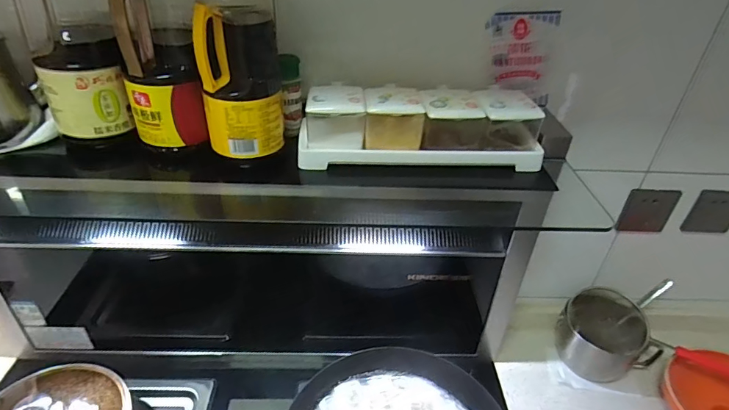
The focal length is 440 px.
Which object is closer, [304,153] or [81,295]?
[304,153]

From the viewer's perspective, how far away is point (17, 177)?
581 mm

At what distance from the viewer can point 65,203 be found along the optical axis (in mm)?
610

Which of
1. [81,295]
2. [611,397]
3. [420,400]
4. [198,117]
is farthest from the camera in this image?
[81,295]

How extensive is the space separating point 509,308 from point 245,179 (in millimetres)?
524

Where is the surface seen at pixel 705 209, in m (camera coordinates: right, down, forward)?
(0.610, 0.007, 0.780)

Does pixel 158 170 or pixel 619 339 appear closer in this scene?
pixel 158 170

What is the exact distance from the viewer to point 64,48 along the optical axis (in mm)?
487

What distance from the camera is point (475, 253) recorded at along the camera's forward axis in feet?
2.296

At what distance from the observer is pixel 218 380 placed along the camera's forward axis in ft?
2.654

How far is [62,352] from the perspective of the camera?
81.3 cm

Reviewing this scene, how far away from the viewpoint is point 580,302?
2.734ft

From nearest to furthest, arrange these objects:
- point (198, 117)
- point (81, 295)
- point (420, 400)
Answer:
1. point (198, 117)
2. point (420, 400)
3. point (81, 295)

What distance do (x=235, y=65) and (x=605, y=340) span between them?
2.566 feet

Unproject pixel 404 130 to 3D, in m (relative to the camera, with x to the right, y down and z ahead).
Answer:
(0.048, -0.090, 0.527)

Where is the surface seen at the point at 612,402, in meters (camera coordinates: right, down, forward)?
(0.447, 0.356, 0.788)

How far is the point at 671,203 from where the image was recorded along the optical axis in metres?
0.756

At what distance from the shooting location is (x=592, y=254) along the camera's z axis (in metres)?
0.841

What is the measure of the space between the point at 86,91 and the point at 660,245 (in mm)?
929

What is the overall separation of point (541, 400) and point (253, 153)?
0.669 m

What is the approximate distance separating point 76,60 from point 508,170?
530mm

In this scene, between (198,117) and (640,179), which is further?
(640,179)

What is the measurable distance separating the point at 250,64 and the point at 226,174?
0.156 metres
